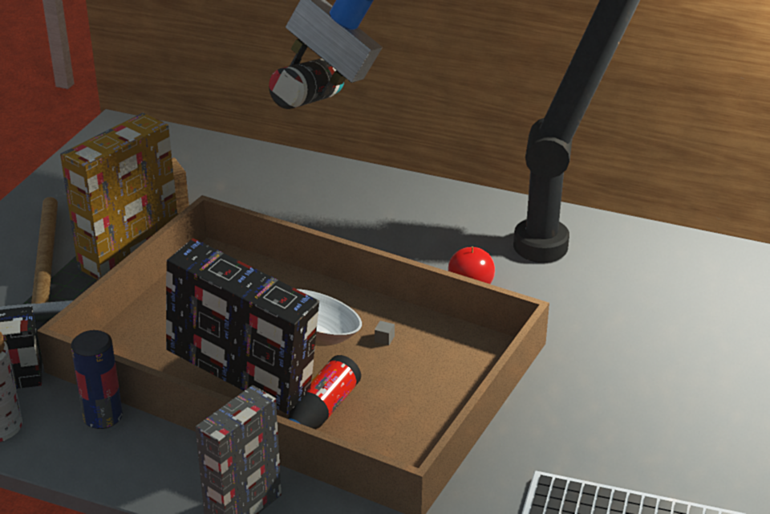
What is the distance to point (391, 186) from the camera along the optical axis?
7.623ft

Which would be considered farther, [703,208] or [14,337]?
[703,208]

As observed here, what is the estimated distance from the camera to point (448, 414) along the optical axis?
1.84 metres

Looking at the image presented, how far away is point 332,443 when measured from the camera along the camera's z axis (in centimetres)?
168.9

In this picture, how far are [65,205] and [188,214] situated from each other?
277 mm

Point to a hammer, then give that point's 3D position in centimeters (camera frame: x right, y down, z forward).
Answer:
(44, 267), at (-52.5, 1.5, 208.1)

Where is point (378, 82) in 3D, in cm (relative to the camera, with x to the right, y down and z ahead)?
(-1.0, -29.6, 229.0)

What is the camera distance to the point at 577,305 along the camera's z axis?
204.7cm

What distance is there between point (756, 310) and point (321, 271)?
667mm

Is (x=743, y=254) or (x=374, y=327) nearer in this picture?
(x=374, y=327)

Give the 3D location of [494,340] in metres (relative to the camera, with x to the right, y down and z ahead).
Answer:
(0.160, 0.121, 1.973)

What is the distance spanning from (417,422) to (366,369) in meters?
0.13

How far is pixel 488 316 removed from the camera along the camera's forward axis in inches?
78.04

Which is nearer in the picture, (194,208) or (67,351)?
(67,351)

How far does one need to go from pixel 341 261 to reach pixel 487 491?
0.49m

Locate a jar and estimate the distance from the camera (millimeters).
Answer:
[301,83], 2004 millimeters

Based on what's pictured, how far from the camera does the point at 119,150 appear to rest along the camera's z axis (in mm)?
2010

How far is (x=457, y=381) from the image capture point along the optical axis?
189.7cm

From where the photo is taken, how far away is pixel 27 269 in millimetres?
2120
